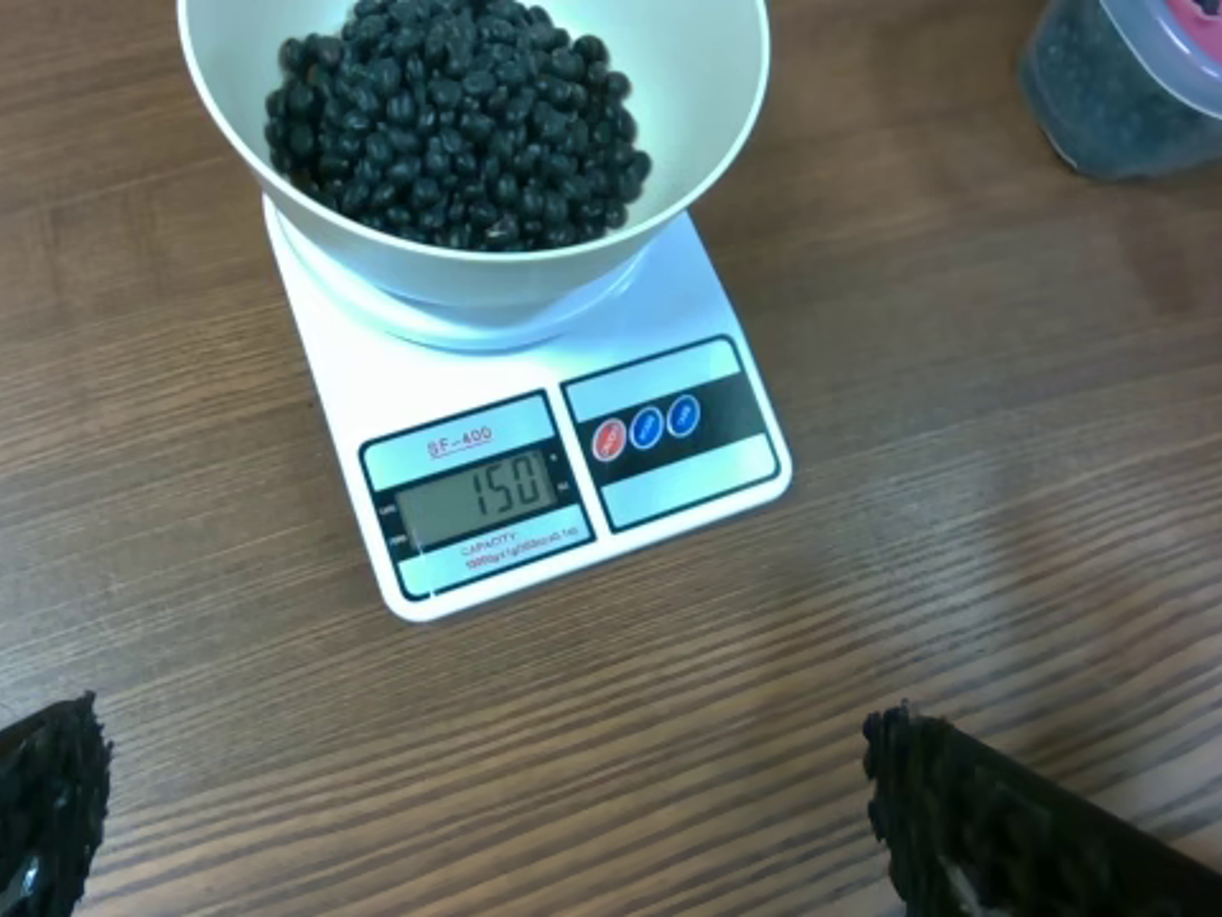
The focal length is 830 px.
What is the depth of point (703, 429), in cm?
29.4
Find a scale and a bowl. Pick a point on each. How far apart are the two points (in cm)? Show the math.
Scale: pixel (553, 434), depth ≈ 28.6 cm
Bowl: pixel (691, 49), depth ≈ 27.5 cm
Offset across the image ≈ 13.6 cm
Depth offset = 28.6 - 27.5 = 1.1 cm
Total distance = sqrt(offset across the image^2 + depth offset^2) = sqrt(13.6^2 + 1.1^2) = 13.6 cm
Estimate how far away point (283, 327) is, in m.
0.309
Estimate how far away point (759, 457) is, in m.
0.295
